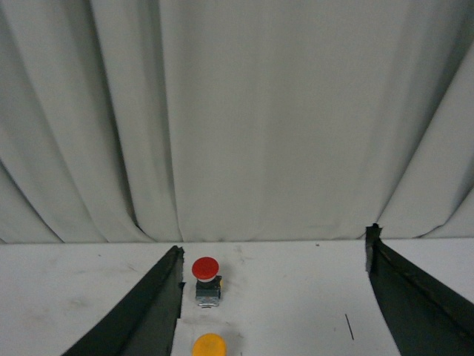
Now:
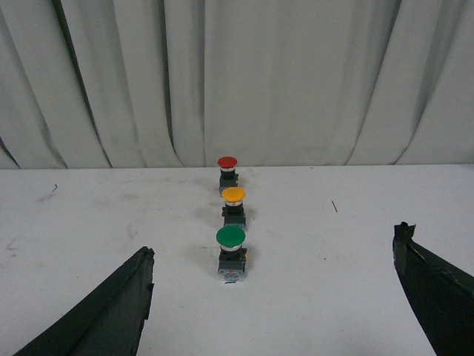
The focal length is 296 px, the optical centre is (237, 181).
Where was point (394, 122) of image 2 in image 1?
[431, 197]
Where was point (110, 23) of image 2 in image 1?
[23, 80]
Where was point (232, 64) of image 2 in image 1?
[210, 134]
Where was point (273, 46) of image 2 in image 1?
[269, 112]
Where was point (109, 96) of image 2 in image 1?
[41, 170]
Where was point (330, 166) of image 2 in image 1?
[342, 240]
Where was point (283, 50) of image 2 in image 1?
[283, 116]
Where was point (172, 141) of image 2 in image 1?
[136, 217]
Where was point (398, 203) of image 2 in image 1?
hidden
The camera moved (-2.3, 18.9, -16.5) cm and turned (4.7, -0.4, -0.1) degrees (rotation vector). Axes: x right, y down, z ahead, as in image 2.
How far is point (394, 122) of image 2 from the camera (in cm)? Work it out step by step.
In image 1: (431, 197)
Lens distortion: small
Corrected for the turn = (431, 197) rotated by (-4.7, 0.4, 0.1) degrees = (435, 222)
Parallax in y = 222 - 122 = 100 px
Pixels from centre = 222 - 181 = 41 px
Depth = (focal length · move down - pixels from centre · move ahead) / parallax = (296 · 18.9 - 41 · (-16.5)) / 100 = (5594.4 - (-676.5)) / 100 = 6270.9 / 100 = 62.7 cm
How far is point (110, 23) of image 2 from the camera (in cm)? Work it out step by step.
In image 1: (23, 80)
Lens distortion: small
Corrected for the turn = (23, 80) rotated by (-4.7, 0.4, 0.1) degrees = (31, 106)
Parallax in y = 106 - 23 = 83 px
Pixels from centre = 106 - 181 = -75 px
Depth = (focal length · move down - pixels from centre · move ahead) / parallax = (296 · 18.9 - (-75) · (-16.5)) / 83 = (5594.4 - 1237.5) / 83 = 4356.9 / 83 = 52.5 cm
